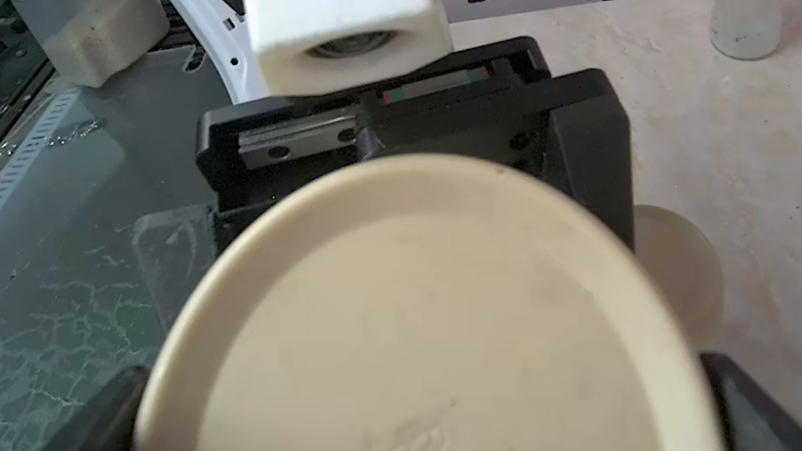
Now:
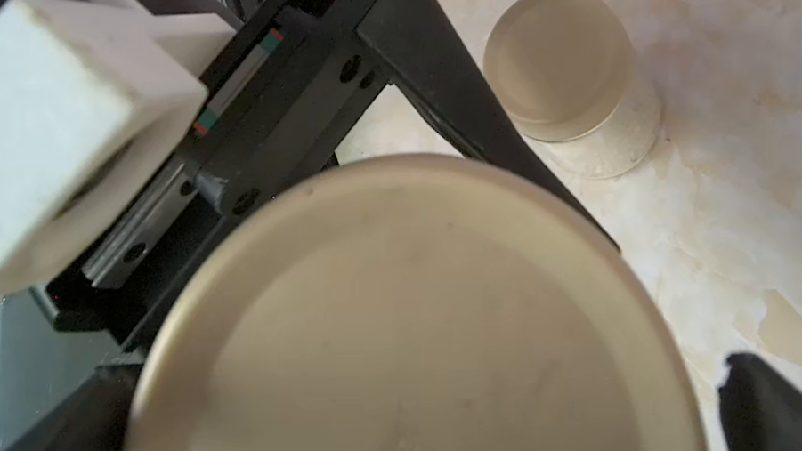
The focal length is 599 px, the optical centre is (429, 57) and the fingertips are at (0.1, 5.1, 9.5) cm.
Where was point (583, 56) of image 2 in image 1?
[687, 286]
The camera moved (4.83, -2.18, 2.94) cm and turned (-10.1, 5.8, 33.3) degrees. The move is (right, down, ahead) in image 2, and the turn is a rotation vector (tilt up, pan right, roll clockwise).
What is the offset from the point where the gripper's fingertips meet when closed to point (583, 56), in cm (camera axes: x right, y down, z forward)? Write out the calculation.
Same point in image 1: (687, 286)
Lens distortion: small, but non-square pixels can throw off triangulation
Depth ≈ 32.6 cm
Right of the camera = (x − centre x) × depth ÷ focal length = (583 − 429) × 32.6 ÷ 599 = 8.4 cm
Down from the camera = (y − centre y) × depth ÷ focal length = (56 − 57) × 32.6 ÷ 599 = -0.1 cm
From the fingertips = (right, down, depth) − fingertips = (8.4, -0.1, 32.6) − (0.1, 5.1, 9.5) = (8.3, -5.2, 23.1) cm
Between the fingers? no
